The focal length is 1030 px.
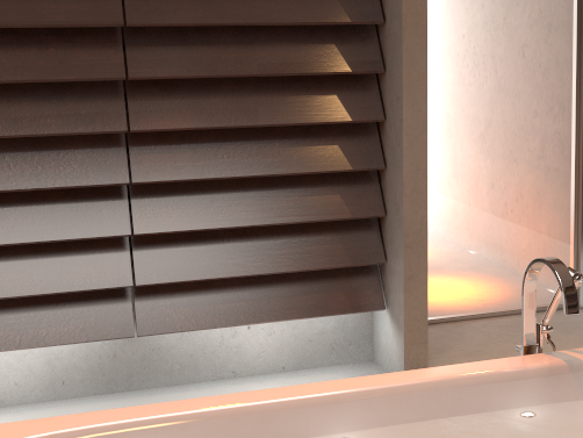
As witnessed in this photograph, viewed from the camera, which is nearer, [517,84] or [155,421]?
[155,421]

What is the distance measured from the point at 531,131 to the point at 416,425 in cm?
247

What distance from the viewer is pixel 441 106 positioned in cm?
443

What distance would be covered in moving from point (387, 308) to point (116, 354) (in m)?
1.06

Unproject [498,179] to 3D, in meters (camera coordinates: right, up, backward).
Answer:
(0.93, 0.18, -4.56)

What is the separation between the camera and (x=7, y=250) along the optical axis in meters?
3.78

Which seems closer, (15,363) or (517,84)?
(15,363)

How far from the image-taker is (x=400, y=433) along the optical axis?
2.35m

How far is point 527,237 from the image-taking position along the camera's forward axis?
465 centimetres

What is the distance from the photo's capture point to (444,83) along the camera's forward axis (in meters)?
4.41

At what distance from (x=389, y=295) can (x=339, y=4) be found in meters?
1.16

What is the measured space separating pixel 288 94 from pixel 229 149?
0.31 metres

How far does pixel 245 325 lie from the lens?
4170 mm

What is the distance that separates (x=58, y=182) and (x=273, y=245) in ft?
2.76

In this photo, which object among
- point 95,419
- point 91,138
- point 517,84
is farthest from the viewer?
point 517,84

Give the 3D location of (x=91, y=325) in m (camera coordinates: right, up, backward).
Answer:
(-0.72, -0.38, -3.85)

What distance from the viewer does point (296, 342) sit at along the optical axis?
13.9 ft

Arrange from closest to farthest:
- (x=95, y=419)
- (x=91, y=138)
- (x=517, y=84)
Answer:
(x=95, y=419) < (x=91, y=138) < (x=517, y=84)

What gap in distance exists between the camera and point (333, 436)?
2.35 meters

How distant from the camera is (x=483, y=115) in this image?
14.7 feet

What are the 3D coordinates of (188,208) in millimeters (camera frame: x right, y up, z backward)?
(-380, 41, -3883)

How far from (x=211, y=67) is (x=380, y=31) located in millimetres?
693
